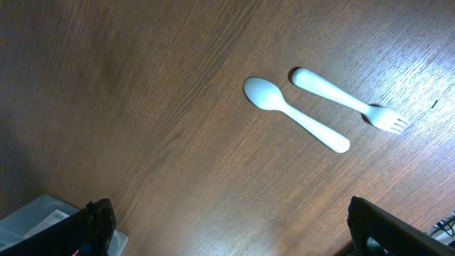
> How far is it from the fingertips to the spoon at column 263, row 92 in cm?
20.8 cm
> How far is it from the fingertips to the fork at column 384, row 118 in cm?
27.0 cm
